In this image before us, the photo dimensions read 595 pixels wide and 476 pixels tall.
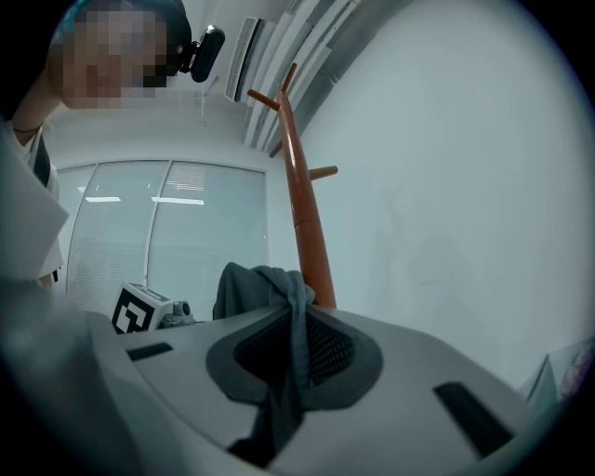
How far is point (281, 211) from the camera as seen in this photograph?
4.605 feet

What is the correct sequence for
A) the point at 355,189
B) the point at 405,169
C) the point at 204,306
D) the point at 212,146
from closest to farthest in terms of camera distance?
1. the point at 405,169
2. the point at 355,189
3. the point at 204,306
4. the point at 212,146

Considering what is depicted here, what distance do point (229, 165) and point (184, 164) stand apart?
1.529 feet

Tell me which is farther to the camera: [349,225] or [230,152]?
[230,152]

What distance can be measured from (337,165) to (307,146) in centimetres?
55.2

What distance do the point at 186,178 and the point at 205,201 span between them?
0.322m

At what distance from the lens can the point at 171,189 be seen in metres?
1.004

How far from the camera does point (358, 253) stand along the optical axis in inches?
27.96

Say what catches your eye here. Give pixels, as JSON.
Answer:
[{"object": "rack", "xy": [301, 214]}, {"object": "garment", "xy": [264, 284]}]

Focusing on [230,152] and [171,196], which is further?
[230,152]

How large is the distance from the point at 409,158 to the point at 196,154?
175.0 cm

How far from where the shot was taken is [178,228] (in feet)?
3.253

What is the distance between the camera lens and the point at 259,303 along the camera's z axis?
0.109 m

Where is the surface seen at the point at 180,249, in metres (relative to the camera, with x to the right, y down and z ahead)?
(-0.980, 0.111, 0.968)

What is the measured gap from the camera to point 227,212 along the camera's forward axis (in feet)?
3.958

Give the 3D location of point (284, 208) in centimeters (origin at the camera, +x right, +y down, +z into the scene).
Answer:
(-14.9, -28.4, 142.0)

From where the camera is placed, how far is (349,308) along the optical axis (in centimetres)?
73.9

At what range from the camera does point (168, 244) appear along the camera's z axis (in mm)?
926
